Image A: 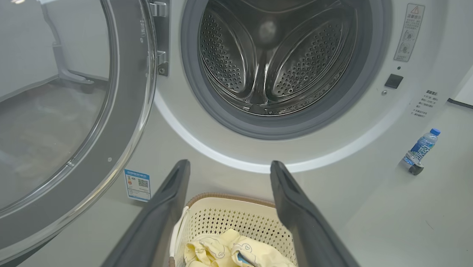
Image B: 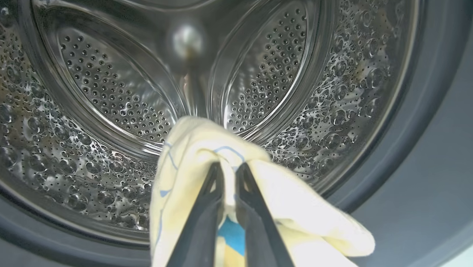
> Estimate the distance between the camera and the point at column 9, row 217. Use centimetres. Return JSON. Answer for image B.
{"estimate_cm": 12.8}
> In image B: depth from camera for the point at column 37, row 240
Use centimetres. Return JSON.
{"estimate_cm": 13.4}
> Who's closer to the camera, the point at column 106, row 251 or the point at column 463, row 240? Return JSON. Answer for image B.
{"estimate": "point at column 463, row 240"}
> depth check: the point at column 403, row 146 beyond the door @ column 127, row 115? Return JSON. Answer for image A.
{"estimate": true}
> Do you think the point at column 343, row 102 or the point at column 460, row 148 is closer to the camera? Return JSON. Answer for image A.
{"estimate": "point at column 343, row 102"}
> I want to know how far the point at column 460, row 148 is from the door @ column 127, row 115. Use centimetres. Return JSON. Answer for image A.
{"estimate_cm": 204.1}
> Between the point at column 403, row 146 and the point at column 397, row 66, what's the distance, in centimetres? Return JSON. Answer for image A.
{"estimate_cm": 15.5}
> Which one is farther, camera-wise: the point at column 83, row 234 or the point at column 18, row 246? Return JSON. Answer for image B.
{"estimate": "point at column 83, row 234"}
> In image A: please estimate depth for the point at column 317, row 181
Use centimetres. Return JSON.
{"estimate_cm": 46.8}
